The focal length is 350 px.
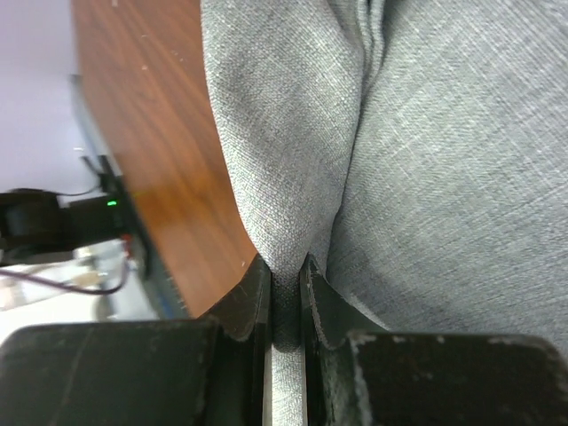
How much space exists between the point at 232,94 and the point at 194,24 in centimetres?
13.8

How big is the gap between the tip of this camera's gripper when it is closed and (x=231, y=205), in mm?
97

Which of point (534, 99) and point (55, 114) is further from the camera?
point (55, 114)

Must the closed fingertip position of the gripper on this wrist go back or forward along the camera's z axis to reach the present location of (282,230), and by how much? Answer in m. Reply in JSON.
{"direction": "back", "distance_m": 0.029}

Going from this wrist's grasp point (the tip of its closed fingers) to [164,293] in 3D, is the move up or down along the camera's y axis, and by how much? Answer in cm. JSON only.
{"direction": "down", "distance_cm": 7.1}

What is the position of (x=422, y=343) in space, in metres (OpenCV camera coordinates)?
(0.012, 0.012, 0.033)

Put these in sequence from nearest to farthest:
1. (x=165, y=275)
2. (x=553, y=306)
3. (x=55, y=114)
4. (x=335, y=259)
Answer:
(x=553, y=306) < (x=335, y=259) < (x=165, y=275) < (x=55, y=114)

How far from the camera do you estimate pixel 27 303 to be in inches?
28.29

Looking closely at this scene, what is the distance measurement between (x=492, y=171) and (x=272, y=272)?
0.076 meters

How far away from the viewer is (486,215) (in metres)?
0.104

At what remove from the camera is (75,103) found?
63.1 cm

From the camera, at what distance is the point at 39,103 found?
1.987 ft

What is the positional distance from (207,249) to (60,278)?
606 millimetres

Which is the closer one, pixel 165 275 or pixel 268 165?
pixel 268 165

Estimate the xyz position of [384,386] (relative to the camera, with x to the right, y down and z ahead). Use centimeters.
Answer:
(0.9, 1.6, 3.2)

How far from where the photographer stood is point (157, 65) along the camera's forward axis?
0.932 ft

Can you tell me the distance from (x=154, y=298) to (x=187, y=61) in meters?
0.321

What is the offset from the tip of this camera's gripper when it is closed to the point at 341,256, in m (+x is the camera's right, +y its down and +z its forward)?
(0.024, -0.001, 0.006)

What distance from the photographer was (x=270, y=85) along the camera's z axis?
117 mm

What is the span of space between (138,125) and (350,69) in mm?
306

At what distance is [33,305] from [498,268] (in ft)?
2.899

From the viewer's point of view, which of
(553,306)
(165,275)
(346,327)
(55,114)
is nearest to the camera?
(346,327)

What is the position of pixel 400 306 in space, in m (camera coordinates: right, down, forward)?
(0.042, 0.034, 0.134)

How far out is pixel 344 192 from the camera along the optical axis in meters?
0.144

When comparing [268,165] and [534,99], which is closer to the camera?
[534,99]

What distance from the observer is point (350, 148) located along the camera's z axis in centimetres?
13.1

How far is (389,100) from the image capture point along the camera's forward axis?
119mm
